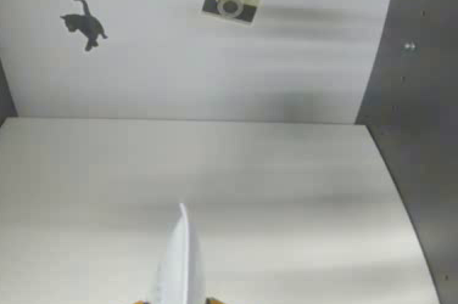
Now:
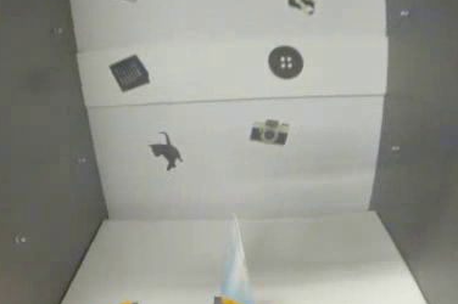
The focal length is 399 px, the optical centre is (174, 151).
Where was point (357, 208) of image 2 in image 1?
[342, 119]
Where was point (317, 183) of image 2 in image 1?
[291, 79]
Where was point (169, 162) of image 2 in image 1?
[89, 39]
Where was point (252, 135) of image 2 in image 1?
[206, 6]
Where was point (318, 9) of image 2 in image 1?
out of view
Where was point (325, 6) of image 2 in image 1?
out of view
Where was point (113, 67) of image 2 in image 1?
out of view
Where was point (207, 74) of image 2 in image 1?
out of view
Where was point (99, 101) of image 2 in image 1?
out of view
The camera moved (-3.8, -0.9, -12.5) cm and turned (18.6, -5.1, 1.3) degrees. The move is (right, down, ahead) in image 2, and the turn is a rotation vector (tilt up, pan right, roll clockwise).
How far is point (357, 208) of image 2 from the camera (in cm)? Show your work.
Same point in image 1: (342, 119)
Lens distortion: too large to triangulate
Depth ≈ 47.5 cm
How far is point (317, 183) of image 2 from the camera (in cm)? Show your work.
Same point in image 1: (291, 79)
Lens distortion: too large to triangulate
Depth ≈ 46.9 cm
